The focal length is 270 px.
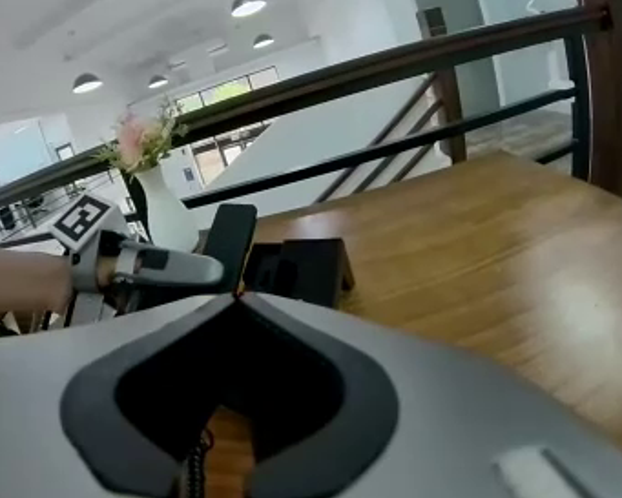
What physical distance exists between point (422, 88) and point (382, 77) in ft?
6.10

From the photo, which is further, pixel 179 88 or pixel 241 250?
pixel 179 88

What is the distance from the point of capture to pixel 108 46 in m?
3.41

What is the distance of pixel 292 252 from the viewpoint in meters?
0.36

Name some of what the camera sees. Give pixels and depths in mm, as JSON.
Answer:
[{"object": "handset", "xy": [223, 243], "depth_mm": 270}]

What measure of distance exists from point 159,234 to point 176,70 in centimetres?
543.5

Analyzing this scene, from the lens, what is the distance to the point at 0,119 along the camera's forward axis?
8.299ft

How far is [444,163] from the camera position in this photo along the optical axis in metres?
2.36

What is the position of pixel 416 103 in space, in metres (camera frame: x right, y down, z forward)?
(0.939, -1.142, 2.094)

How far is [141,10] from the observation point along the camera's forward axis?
10.161ft

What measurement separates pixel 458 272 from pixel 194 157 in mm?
4426

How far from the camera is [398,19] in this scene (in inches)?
102.63

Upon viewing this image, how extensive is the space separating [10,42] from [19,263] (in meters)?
6.32

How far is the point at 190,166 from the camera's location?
4028 mm

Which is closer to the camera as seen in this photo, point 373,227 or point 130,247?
point 130,247

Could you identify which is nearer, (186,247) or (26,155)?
(186,247)

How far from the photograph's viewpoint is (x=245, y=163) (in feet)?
6.95

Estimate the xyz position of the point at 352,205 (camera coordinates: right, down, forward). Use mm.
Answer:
(93, -93, 613)
